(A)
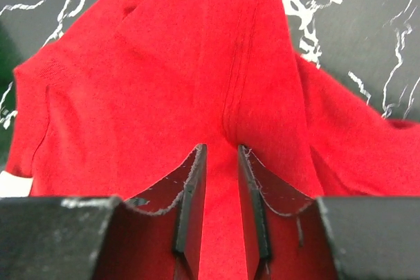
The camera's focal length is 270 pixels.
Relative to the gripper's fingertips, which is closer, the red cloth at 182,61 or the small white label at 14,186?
the red cloth
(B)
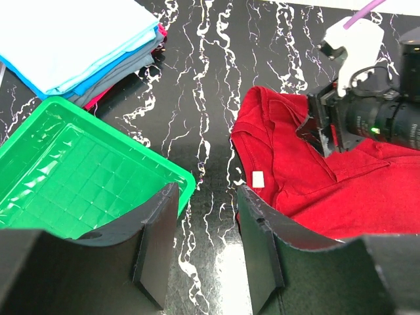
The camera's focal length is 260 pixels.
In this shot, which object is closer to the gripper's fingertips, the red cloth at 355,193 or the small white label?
the small white label
